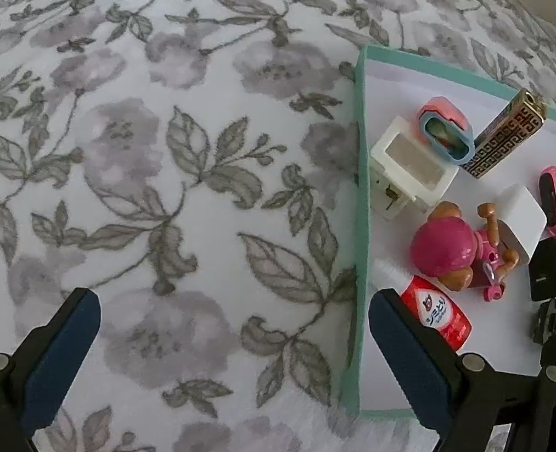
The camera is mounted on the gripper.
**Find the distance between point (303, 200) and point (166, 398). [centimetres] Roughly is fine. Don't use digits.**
Fourteen centimetres.

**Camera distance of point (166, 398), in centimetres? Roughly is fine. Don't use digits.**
Sixteen centimetres.

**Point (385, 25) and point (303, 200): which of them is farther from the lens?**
Point (385, 25).

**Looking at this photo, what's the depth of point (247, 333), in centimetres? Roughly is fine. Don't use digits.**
Eighteen centimetres.

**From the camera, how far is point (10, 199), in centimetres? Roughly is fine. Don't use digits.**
Eighteen centimetres.

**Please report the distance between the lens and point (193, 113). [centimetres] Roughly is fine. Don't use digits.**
Twenty-one centimetres.

